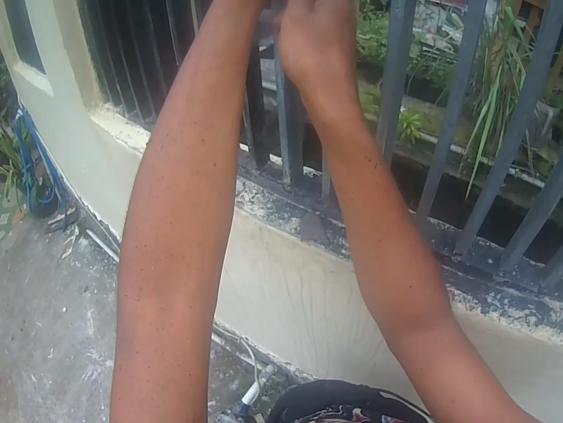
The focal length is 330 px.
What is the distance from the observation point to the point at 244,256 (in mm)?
609

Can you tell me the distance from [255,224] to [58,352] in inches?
81.13

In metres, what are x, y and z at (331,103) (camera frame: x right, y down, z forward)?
(0.036, -0.079, 0.233)

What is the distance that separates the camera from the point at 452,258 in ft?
1.255

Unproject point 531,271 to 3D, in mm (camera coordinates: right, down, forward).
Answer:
(324, 86, 340)

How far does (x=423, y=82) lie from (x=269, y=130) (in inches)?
46.26

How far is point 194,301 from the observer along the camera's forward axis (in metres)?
0.221

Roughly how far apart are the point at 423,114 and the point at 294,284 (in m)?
1.152

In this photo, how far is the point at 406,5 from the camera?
224 mm

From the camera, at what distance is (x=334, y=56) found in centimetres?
22.4

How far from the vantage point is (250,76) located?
405 mm

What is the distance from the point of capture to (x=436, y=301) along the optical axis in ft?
0.924

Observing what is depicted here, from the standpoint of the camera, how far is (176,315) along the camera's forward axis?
0.690 feet

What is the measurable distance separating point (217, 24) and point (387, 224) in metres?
0.213

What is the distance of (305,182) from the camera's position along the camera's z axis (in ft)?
1.550

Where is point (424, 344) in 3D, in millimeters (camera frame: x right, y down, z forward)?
(132, 130, 277)

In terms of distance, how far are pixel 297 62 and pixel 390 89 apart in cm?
11.0
